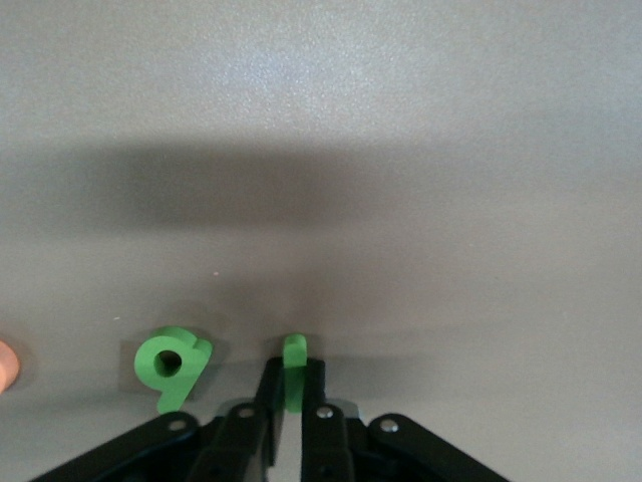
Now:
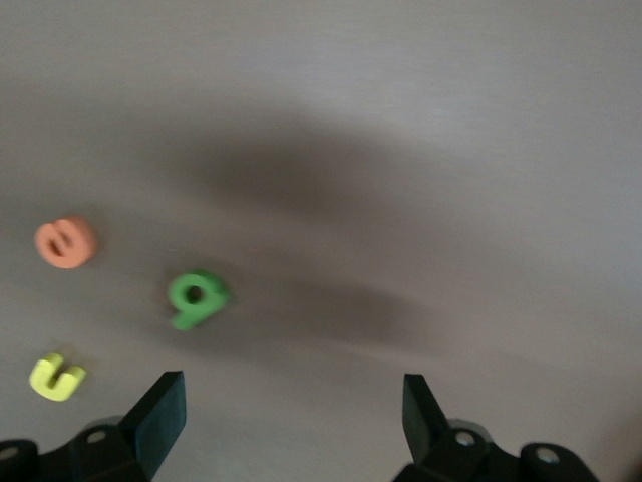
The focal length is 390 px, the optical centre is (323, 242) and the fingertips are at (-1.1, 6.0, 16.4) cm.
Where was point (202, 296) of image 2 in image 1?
[181, 358]
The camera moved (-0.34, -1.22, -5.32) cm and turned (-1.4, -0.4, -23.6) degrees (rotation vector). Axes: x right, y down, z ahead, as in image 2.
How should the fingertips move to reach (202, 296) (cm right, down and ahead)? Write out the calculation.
In image 1: (181, 358)
Lens distortion: small
With the camera's turn undone = (181, 358) rotated by (1.4, 0.4, 23.6) degrees = (152, 282)
Parallax in x = 152 - 202 = -50 px
Pixels from centre = 152 - 323 = -171 px
Depth = (focal length * move right - pixels from centre * move ahead) / parallax = (390 * (-0.34) - (-171) * (-5.32)) / (-50) = (-132.6 - 909.72) / (-50) = -1042.32 / (-50) = 20.8 cm
Right of the camera = (x - centre x) * depth / focal length = (202 - 323) * 20.8 / 390 = -6.5 cm
Down from the camera = (y - centre y) * depth / focal length = (296 - 242) * 20.8 / 390 = 2.9 cm
Offset = (right, down, depth) - fingertips = (-6.5, 2.9, 20.8) - (-1.1, 6.0, 16.4) = (-5.4, -3.1, 4.4) cm
Between the fingers? no
